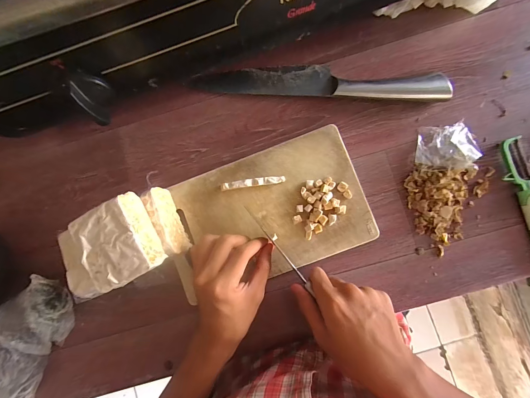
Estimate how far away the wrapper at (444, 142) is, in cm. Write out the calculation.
Opposite edges: (414, 154), (482, 154)
Actual size parallel to the image plane ≈ 8.0 cm
Size in the image = 482 − 414 = 68 px
Focal length ≈ 260 px
Distance from the camera = focal length × actual size / size in the image = 260 × 8.0 / 68 = 30.6 cm
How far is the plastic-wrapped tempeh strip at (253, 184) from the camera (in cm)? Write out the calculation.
Opposite edges: (220, 186), (285, 178)
Actual size parallel to the image plane ≈ 8.0 cm
Size in the image = √((285 − 220)² + (186 − 178)²) = 65 px
Distance from the camera = focal length × actual size / size in the image = 260 × 8.0 / 65 = 32.0 cm
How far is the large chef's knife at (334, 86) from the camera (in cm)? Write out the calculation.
Opposite edges: (192, 77), (452, 86)
Actual size parallel to the image plane ≈ 32.3 cm
Size in the image = √((452 − 192)² + (86 − 77)²) = 260 px
Distance from the camera = focal length × actual size / size in the image = 260 × 32.3 / 260 = 32.3 cm
